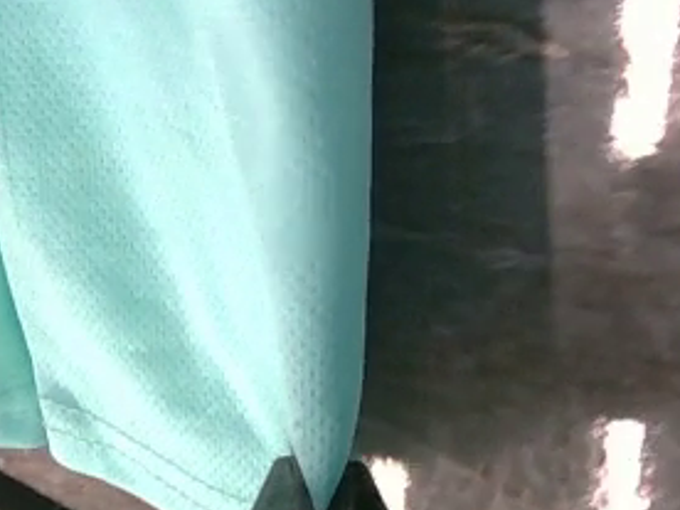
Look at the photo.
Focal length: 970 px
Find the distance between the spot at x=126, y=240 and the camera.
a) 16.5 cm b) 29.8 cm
a
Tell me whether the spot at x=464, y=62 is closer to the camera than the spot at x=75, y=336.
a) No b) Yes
b
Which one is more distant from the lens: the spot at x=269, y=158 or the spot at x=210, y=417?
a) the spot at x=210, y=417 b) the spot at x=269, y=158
a
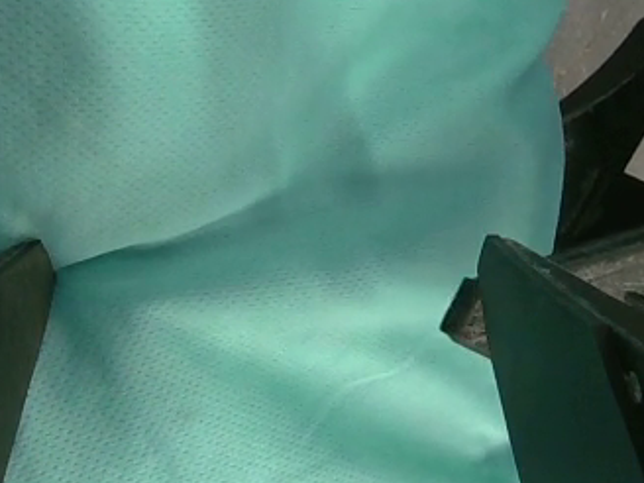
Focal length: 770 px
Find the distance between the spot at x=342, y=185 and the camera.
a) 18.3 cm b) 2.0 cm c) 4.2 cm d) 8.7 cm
a
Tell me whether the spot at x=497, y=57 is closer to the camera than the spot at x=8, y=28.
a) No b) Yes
a
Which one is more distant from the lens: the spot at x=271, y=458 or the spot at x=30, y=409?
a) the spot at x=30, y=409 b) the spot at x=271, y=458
b
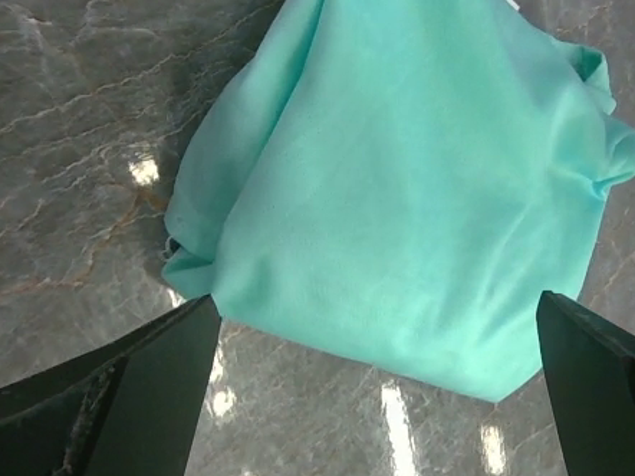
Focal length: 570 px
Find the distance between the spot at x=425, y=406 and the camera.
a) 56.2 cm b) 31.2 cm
b
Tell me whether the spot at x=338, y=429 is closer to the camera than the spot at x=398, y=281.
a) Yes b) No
b
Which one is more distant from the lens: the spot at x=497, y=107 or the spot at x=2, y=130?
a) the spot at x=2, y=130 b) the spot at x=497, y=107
b
